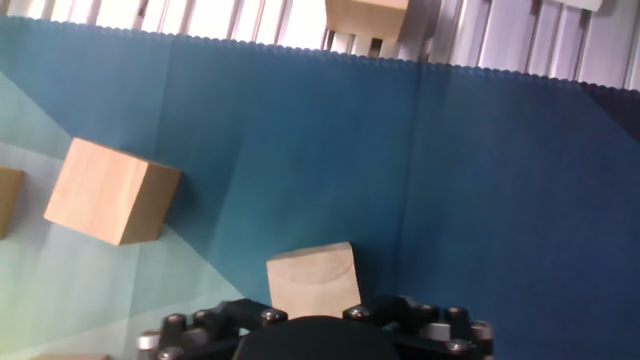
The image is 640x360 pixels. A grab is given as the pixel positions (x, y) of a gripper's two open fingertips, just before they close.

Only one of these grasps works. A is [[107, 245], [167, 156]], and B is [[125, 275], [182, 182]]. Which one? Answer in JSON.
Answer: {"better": "A", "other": "slips"}

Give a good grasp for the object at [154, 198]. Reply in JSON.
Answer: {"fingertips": [[80, 236], [157, 148]]}

